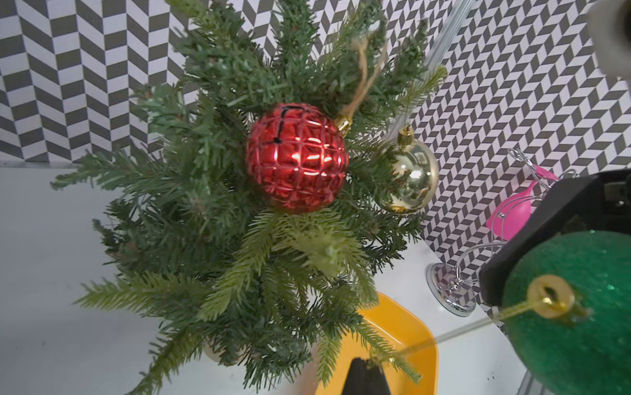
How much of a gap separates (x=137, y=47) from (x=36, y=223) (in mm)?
268

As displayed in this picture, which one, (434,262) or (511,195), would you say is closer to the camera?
(511,195)

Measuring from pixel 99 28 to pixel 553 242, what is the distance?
54.2 cm

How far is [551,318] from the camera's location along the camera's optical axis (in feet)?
0.242

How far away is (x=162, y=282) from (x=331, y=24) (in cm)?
55.4

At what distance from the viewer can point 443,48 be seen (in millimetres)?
713

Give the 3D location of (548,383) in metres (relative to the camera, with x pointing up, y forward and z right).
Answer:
(-0.059, 0.079, 0.079)

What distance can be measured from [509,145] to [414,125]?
0.274 metres

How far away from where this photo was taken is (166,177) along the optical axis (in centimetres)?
17.9

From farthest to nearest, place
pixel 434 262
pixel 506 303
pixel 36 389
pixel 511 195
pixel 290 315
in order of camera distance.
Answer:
pixel 434 262 > pixel 511 195 > pixel 36 389 > pixel 290 315 > pixel 506 303

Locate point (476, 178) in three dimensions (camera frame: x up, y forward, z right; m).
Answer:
(0.048, 0.690, 0.449)

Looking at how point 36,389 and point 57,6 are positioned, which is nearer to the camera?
point 36,389

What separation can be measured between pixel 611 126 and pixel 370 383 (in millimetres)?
746

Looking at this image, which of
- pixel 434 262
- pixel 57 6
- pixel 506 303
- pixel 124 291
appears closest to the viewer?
pixel 506 303

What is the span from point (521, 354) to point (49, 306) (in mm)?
455

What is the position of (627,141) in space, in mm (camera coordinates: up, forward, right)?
(108, 469, 627)

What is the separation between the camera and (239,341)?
0.550ft

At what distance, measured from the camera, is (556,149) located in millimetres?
555

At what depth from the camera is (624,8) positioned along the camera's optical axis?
0.294 feet

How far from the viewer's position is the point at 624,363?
0.061m

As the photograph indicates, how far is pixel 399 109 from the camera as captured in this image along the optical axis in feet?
0.630

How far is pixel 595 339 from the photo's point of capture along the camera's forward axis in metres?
0.065

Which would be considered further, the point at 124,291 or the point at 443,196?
the point at 443,196
